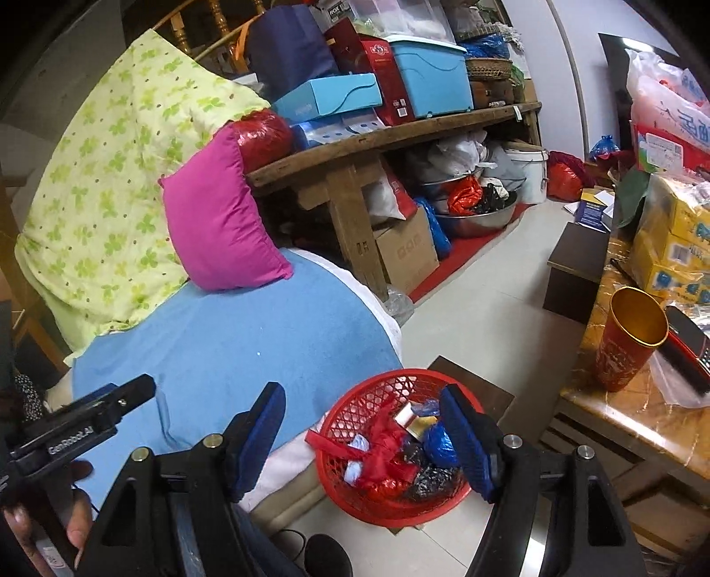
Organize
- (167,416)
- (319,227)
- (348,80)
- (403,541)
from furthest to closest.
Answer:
(319,227) → (348,80) → (403,541) → (167,416)

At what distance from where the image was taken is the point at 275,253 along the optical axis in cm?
59.4

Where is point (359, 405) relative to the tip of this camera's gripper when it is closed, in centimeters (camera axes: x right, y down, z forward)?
(0.0, 11.7, 30.3)

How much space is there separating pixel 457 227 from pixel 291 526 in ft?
4.589

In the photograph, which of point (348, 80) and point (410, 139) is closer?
point (348, 80)

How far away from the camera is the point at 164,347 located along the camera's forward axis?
1.879 feet

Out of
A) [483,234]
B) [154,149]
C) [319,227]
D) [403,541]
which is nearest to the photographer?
[403,541]

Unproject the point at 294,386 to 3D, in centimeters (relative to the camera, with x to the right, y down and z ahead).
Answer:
(-10.0, 11.4, 40.4)

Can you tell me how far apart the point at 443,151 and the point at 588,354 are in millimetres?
1078

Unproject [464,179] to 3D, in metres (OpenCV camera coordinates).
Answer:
(0.485, -0.618, 1.082)

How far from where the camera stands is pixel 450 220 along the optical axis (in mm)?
1235

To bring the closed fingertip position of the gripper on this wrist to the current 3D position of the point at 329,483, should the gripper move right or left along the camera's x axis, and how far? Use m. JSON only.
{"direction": "left", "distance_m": 0.042}

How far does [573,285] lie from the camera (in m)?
0.665

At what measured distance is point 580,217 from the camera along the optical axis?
1.101m

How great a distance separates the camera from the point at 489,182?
1136mm

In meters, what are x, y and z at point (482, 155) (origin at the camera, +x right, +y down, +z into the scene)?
(0.580, -0.740, 1.030)

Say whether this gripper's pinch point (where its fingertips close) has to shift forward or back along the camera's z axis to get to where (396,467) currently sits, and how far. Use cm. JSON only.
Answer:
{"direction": "forward", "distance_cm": 20.2}

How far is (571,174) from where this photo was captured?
1.173 m

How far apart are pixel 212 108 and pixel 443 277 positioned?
111.3 cm

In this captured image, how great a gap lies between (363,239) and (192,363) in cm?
58.2

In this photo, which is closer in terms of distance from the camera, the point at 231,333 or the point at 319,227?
the point at 231,333

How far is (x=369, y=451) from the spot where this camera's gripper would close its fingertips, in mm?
283

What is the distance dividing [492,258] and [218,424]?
1228 mm

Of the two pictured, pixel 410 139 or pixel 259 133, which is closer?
pixel 259 133

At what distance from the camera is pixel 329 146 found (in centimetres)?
58.6

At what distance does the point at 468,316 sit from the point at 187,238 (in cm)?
92.4

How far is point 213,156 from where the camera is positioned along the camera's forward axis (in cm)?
42.9
